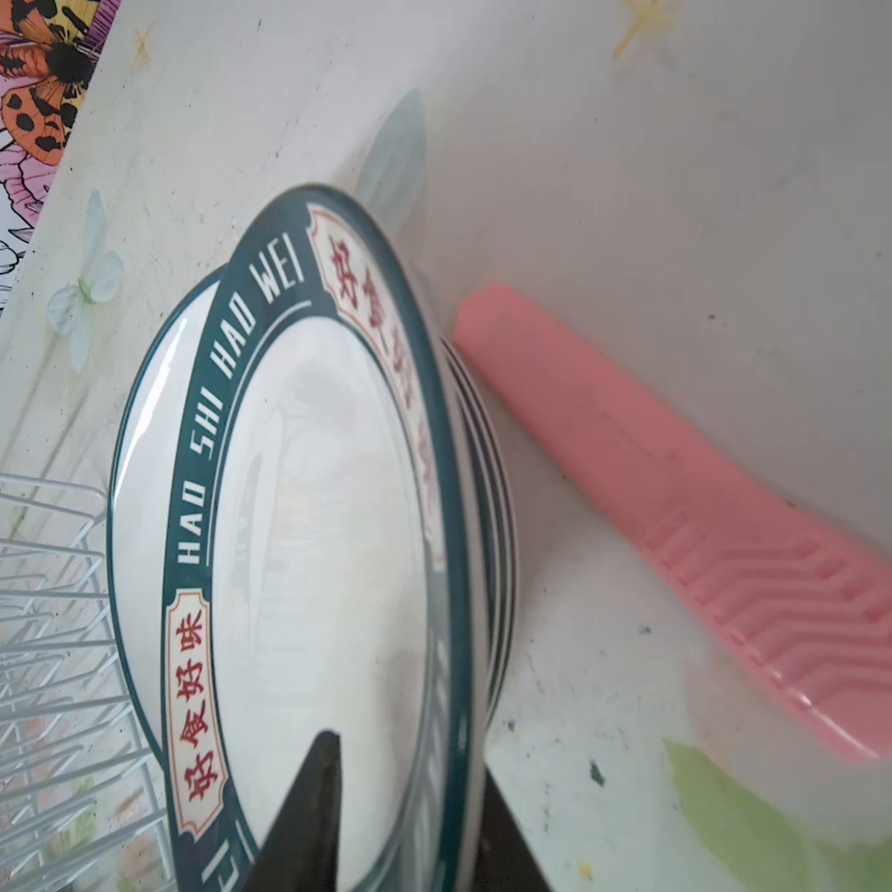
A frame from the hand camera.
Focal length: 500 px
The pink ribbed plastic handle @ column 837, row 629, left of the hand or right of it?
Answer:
Right.
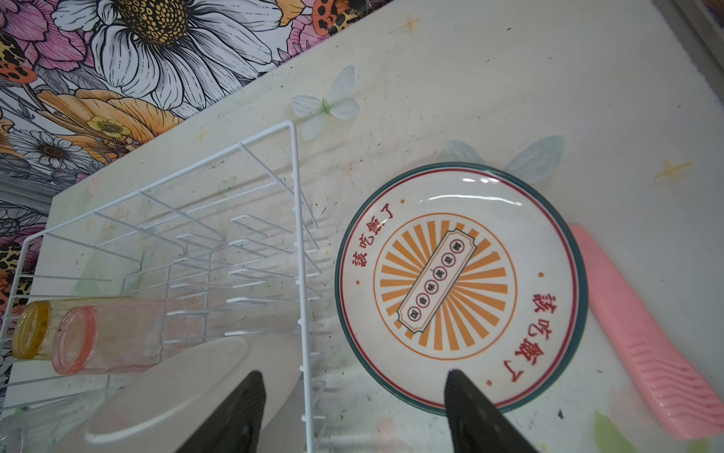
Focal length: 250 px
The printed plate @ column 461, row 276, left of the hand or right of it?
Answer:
Right.
